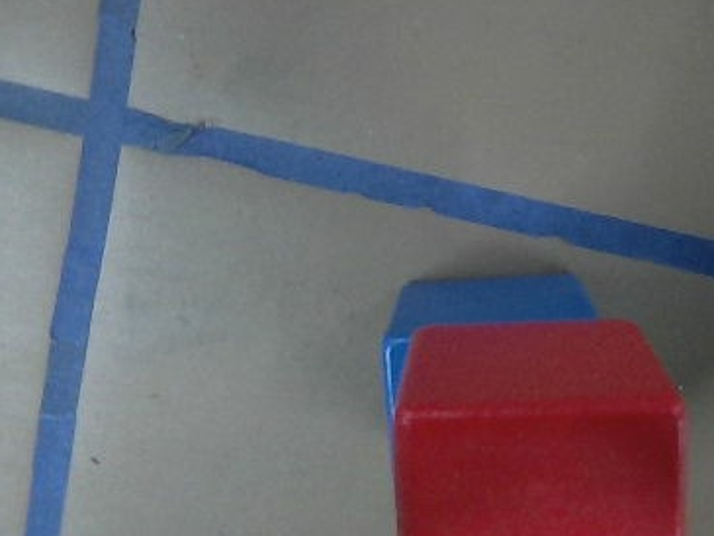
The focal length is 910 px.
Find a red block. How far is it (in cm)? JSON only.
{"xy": [536, 429], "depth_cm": 14.7}
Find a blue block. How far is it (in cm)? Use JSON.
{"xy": [519, 296], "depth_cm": 22.6}
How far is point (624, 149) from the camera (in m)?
0.238
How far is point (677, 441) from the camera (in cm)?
14.8
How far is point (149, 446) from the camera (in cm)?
25.5
